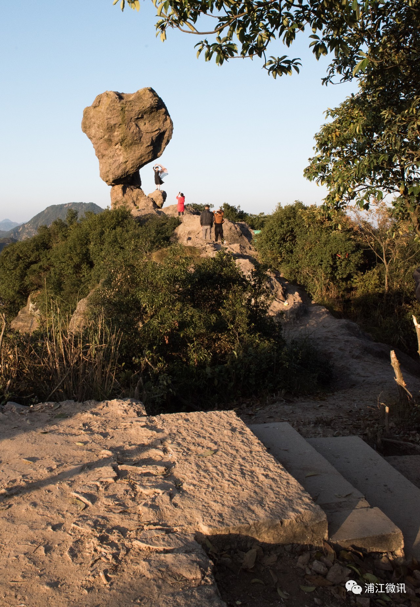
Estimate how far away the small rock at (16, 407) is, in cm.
378.1
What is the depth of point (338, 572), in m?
2.18
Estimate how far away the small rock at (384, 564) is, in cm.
231.1
